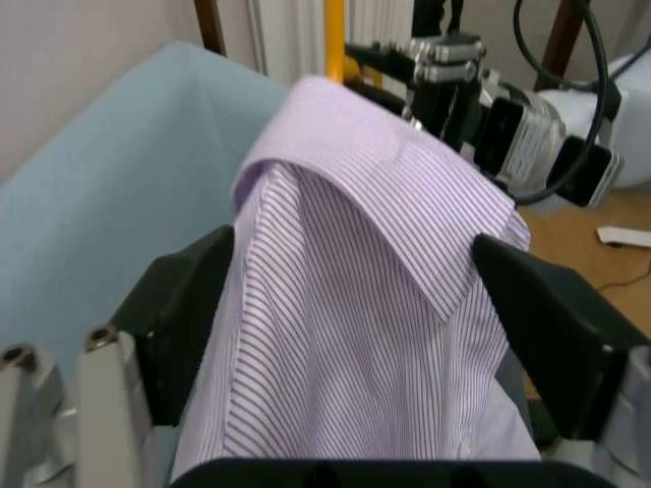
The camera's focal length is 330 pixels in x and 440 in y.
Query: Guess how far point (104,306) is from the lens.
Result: 18.0 in.
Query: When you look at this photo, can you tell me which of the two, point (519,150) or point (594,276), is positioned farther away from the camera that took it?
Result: Point (594,276).
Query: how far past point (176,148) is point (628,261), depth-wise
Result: 25.9 in.
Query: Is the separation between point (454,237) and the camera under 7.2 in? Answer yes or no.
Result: Yes.
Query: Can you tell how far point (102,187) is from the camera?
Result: 18.0 in.
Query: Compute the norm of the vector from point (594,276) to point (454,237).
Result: 56.8 in.
